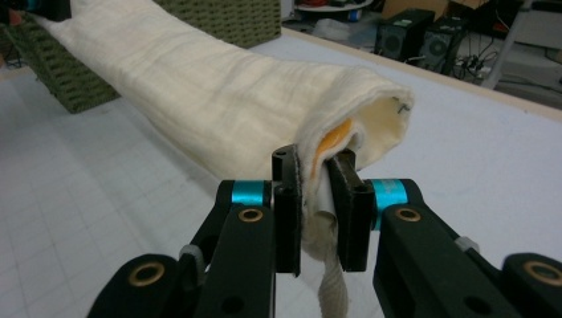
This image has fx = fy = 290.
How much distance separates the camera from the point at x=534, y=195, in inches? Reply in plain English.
The point at x=534, y=195 is at a depth of 9.5 in.
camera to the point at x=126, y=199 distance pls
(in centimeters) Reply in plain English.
Measured from the camera, the point at x=126, y=199 is 25.2 cm away.
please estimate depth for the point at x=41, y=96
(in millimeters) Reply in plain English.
From the lens, the point at x=41, y=96 is about 404 mm away.
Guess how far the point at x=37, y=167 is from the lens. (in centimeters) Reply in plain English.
The distance from the camera to the point at x=37, y=167 is 28.7 cm.
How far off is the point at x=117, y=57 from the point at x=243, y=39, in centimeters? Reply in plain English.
As the crow flies, the point at x=243, y=39 to the point at x=117, y=57 is 32.4 cm.
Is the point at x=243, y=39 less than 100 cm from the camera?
Yes.
